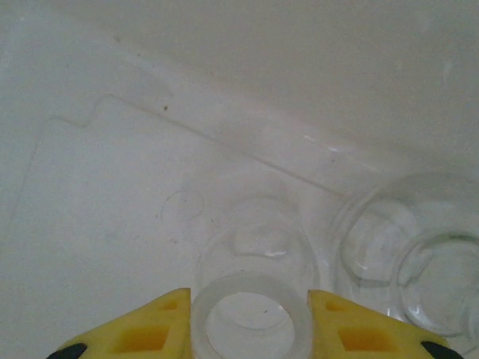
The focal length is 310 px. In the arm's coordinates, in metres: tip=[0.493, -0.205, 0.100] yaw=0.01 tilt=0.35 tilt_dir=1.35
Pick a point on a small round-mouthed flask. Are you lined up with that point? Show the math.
Small round-mouthed flask: at (250, 282)
Going straight down, the gripper lands at: (252, 309)
Offset right in the image ≈ -0.002 m
Offset up in the image ≈ 0.016 m
Image right, in the arm's axes = (cos(yaw), sin(yaw)) = (cos(0.01), sin(0.01)) = (1.000, 0.010)
Image up, in the arm's axes = (-sin(yaw), cos(yaw)) = (-0.010, 1.000)
Move = offset right × image right + offset up × image up = -0.002 × (1.000, 0.010) + 0.016 × (-0.010, 1.000) = (-0.002, 0.016) m
Goal = tip + move = (0.493, -0.205) + (-0.002, 0.016) = (0.491, -0.189) m
Length of the move = √((-0.002)² + 0.016²) = 0.016 m
Lined up (within 0.02 m)? 0.016 < 0.02, so yes
